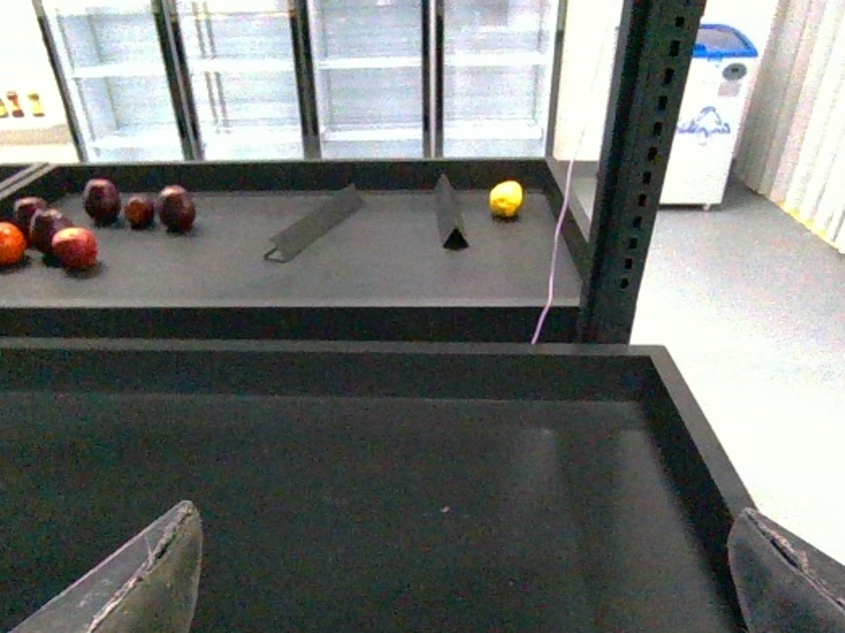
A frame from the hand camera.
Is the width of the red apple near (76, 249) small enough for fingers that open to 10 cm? Yes.
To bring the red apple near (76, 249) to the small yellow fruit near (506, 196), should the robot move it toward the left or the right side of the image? Right.
